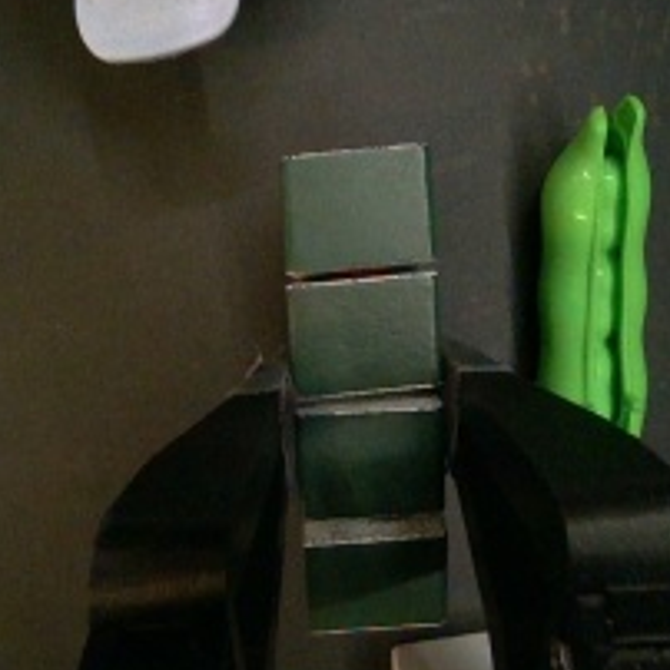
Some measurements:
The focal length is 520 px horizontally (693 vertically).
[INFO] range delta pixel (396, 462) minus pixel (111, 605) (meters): 0.053
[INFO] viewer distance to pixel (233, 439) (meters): 0.096
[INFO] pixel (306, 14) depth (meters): 0.174
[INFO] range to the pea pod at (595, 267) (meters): 0.161
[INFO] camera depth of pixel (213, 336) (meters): 0.182
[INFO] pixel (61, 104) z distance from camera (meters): 0.175
